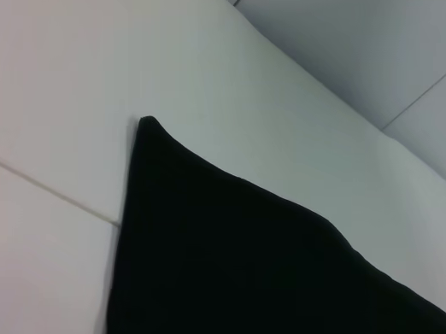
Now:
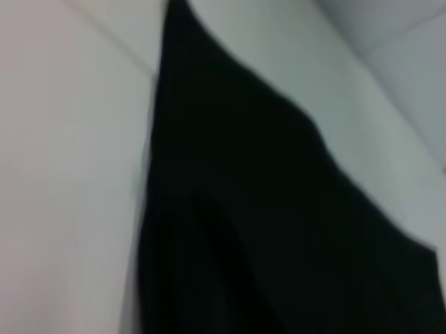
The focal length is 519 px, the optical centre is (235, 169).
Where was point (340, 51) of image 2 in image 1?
[359, 128]
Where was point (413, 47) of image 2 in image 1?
[437, 109]
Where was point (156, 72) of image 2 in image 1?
[120, 216]
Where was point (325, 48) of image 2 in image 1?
[340, 129]
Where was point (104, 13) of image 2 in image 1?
[50, 165]
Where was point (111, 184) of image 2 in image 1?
out of view
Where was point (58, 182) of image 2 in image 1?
out of view
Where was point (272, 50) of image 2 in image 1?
[275, 149]
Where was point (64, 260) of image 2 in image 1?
out of view
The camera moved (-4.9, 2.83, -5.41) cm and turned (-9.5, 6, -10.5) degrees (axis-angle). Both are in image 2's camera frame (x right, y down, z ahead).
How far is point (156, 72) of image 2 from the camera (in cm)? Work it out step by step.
Same point in image 1: (120, 216)
Lens distortion: small
With the camera's turn undone = (120, 216) rotated by (9.5, -6, 10.5) degrees = (62, 103)
Shift in x = 62 − 156 = -94 px
Pixels from centre = 62 − 235 = -173 px
Depth = (focal length × move right − pixels from centre × move ahead) ÷ shift = (519 × (-4.9) − (-173) × (-5.41)) ÷ (-94) = (-2543.1 − 935.93) ÷ (-94) = -3479.03 ÷ (-94) = 37.0 cm
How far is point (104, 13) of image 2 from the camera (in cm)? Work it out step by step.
Same point in image 1: (50, 165)
Lens distortion: small
With the camera's turn undone = (50, 165) rotated by (9.5, -6, 10.5) degrees = (-6, 35)
Shift in x = -6 − 104 = -110 px
Pixels from centre = -6 − 235 = -241 px
Depth = (focal length × move right − pixels from centre × move ahead) ÷ shift = (519 × (-4.9) − (-241) × (-5.41)) ÷ (-110) = (-2543.1 − 1303.81) ÷ (-110) = -3846.91 ÷ (-110) = 35.0 cm
